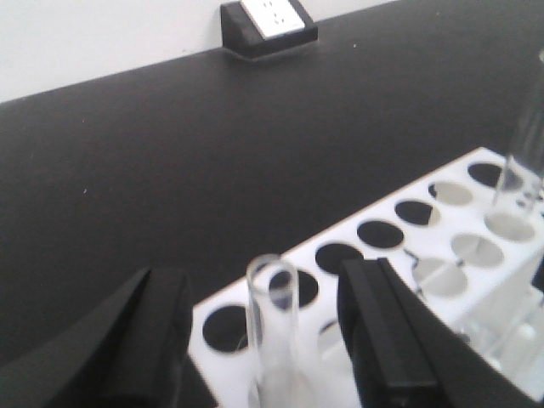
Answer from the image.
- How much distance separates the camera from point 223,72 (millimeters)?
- Close to 654 millimeters.
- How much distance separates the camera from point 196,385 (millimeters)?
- Close to 253 millimeters.
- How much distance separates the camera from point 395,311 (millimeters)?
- Close to 92 millimeters.
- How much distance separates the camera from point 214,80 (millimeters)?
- Close to 633 millimeters.
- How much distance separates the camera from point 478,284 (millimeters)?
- Close to 190 millimeters.
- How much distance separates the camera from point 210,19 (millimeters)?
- Close to 699 millimeters.
